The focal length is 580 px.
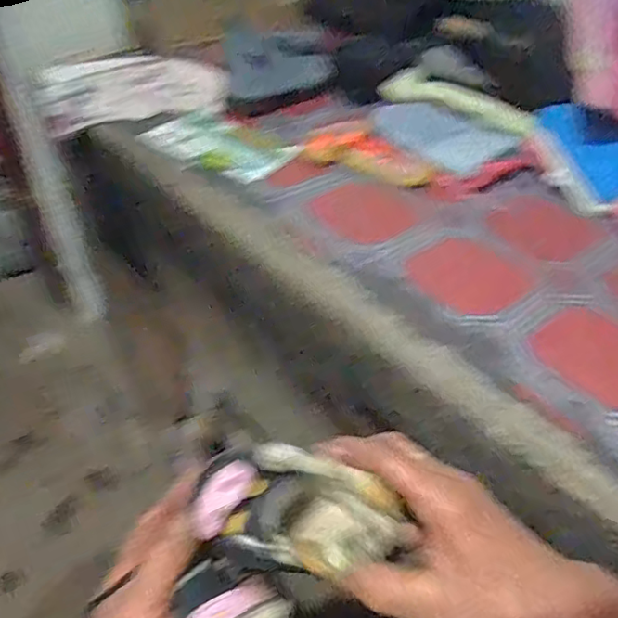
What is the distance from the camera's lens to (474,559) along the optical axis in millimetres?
278

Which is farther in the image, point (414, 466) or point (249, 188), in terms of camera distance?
point (249, 188)

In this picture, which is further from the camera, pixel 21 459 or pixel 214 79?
pixel 21 459

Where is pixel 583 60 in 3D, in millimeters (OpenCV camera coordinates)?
(368, -333, 775)

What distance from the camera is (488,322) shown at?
0.60 m

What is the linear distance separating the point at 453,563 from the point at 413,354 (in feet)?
1.01

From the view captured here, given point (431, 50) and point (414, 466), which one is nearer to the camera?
point (414, 466)

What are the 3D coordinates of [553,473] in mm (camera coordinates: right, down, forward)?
(202, 136, 477)

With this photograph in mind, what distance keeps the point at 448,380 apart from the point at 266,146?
0.50m

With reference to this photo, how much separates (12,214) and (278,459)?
51.61 inches

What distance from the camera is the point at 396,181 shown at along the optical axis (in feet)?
2.65

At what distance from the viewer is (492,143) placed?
33.29 inches

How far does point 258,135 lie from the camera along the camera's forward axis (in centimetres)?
90.4

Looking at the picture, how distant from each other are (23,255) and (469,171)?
110.0cm

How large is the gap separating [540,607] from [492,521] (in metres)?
0.04

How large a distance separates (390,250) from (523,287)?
161mm

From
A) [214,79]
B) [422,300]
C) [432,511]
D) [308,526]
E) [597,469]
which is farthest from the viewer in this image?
[214,79]

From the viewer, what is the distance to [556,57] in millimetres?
820

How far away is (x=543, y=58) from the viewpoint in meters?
0.84

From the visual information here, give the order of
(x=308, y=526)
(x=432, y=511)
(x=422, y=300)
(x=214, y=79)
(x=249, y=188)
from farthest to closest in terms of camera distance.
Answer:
(x=214, y=79) > (x=249, y=188) > (x=422, y=300) > (x=308, y=526) > (x=432, y=511)

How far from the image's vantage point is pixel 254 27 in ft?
3.50

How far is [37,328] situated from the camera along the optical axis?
1453 mm

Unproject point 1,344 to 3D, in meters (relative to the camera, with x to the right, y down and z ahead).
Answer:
(-0.767, 0.089, 1.439)
